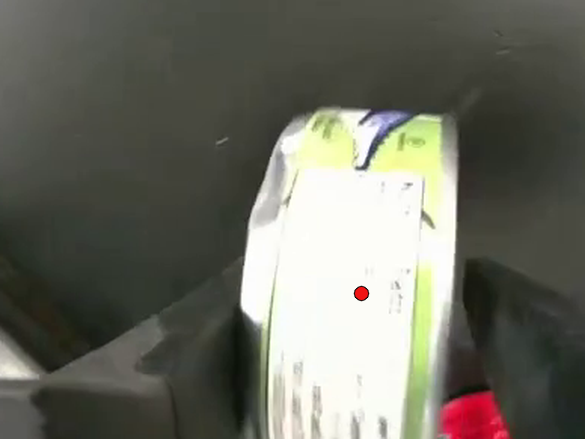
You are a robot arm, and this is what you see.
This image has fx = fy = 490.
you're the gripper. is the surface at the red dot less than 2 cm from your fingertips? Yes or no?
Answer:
no
